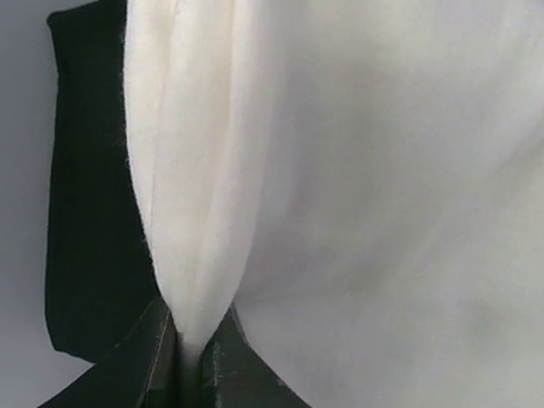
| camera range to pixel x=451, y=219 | 8in |
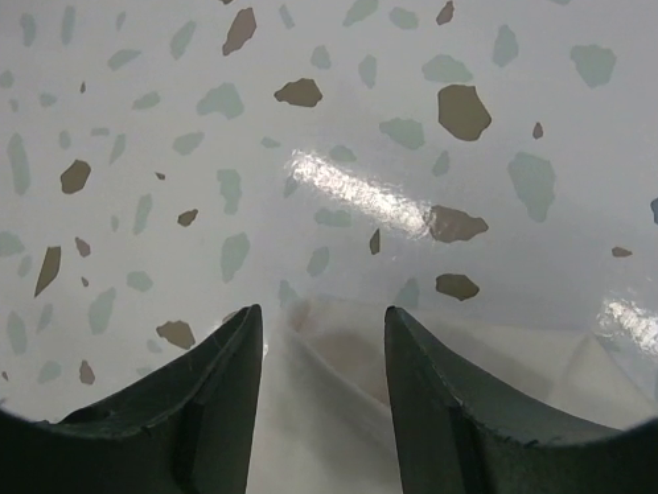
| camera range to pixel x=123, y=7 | 9in |
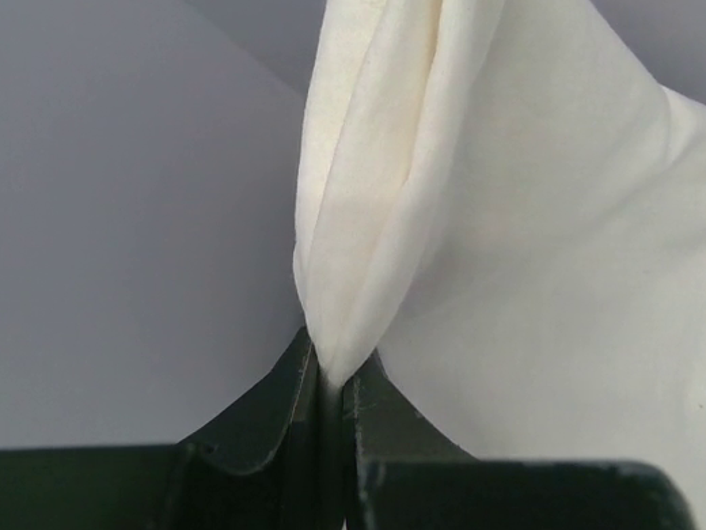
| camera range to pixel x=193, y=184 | 12in |
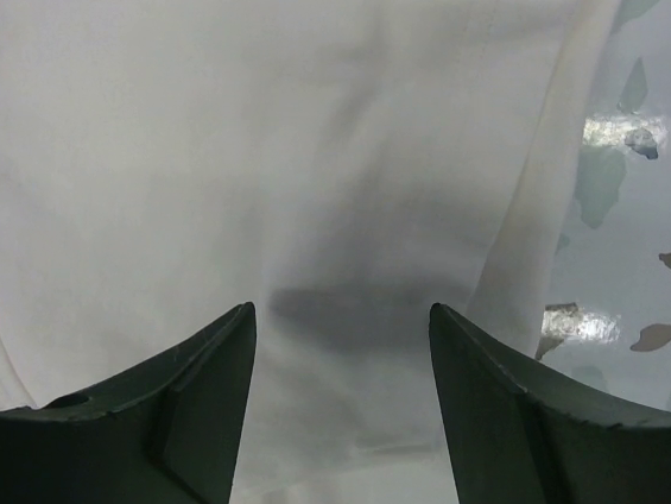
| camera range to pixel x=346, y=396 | 7in |
